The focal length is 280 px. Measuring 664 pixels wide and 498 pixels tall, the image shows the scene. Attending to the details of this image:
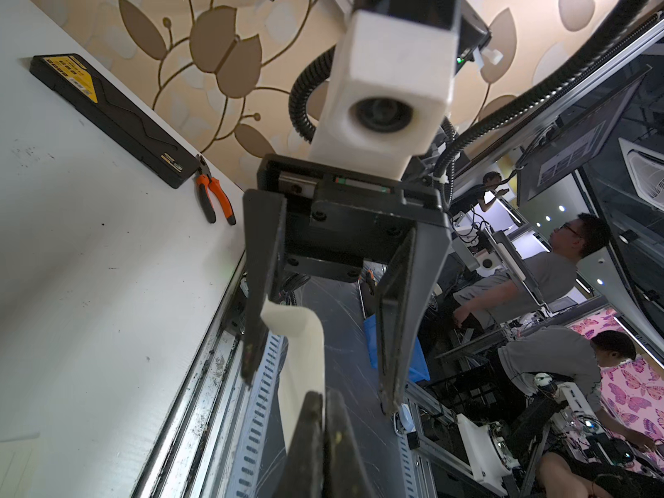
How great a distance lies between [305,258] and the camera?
17.2cm

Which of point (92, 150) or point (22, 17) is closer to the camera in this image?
point (92, 150)

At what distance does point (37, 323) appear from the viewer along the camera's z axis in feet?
0.86

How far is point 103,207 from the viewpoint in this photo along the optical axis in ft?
1.22

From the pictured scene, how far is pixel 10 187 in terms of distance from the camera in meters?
0.30

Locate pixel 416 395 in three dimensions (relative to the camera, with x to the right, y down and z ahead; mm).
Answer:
(211, 347, 712)

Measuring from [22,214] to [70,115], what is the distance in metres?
0.20

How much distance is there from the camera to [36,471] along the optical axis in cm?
21.6

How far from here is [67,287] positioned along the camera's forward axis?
29.5cm

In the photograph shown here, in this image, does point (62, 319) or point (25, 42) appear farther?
point (25, 42)

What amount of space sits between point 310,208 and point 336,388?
0.47 metres

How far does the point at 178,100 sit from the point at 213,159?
139mm

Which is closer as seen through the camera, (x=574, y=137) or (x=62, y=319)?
(x=62, y=319)

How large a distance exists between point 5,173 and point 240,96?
1.411ft

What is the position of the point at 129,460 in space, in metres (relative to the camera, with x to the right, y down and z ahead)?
(-0.195, 0.190, 0.261)

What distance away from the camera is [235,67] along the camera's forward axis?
59.1 centimetres

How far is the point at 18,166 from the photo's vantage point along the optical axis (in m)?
0.32
